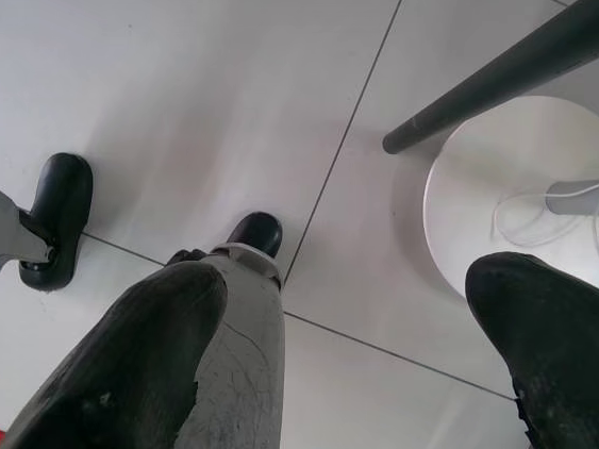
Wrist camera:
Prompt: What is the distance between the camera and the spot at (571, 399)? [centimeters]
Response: Approx. 6.7cm.

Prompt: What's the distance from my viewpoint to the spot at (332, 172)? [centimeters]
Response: Approx. 63.2cm.

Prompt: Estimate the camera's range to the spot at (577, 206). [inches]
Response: Approx. 20.7in.

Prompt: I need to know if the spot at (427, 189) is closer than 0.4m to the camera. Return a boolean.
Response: False

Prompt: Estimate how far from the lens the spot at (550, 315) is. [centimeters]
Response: Approx. 7.3cm.

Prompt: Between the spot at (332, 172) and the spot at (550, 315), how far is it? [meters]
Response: Approx. 0.567m.

